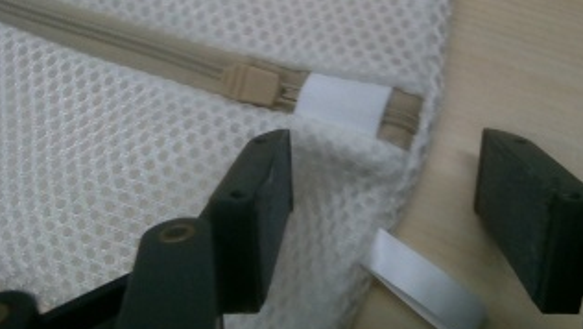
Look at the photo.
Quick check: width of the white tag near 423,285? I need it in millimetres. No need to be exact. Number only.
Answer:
11
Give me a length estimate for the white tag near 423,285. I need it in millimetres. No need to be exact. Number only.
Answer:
31
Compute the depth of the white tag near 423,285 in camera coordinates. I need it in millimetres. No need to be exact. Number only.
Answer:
90
